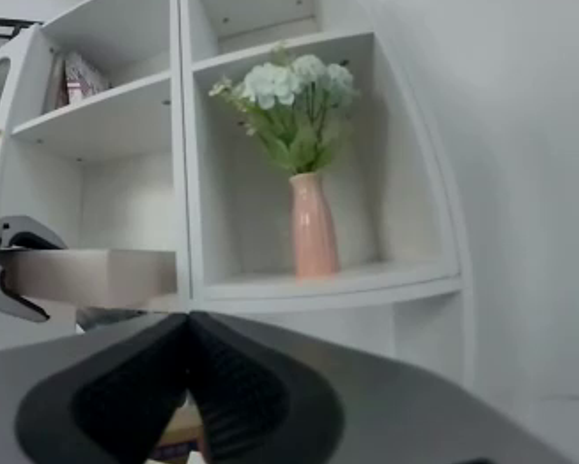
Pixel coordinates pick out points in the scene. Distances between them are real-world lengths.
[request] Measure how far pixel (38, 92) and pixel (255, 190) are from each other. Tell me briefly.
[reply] Approximately 22.0 inches.
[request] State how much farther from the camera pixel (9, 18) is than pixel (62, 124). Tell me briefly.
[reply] Depth difference is 30.9 inches.
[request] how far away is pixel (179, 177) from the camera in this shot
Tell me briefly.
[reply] That's 11.6 inches.
